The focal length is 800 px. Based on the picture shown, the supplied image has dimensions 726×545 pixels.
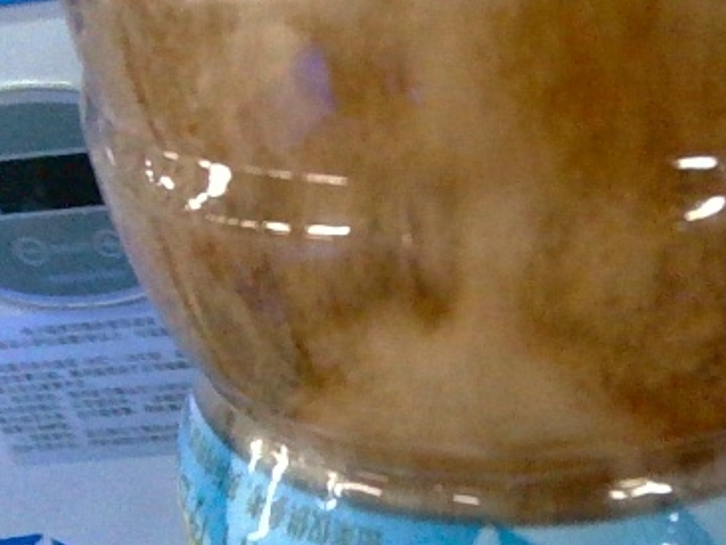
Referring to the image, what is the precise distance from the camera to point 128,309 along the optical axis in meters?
0.271

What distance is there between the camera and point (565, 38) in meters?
0.119

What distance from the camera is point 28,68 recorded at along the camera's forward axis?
0.225 m

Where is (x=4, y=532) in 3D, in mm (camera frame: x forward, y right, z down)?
(343, -147, 107)

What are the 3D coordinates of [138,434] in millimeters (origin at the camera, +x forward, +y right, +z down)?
(308, -84, 61)

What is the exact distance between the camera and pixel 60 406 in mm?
300

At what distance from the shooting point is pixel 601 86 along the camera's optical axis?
0.119m

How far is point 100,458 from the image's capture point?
0.317m

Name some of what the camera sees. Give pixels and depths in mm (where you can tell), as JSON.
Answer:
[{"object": "drink", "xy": [524, 148]}, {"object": "round display panel", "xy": [8, 197], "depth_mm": 249}]

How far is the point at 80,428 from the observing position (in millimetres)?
307

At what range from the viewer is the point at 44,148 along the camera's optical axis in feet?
0.782
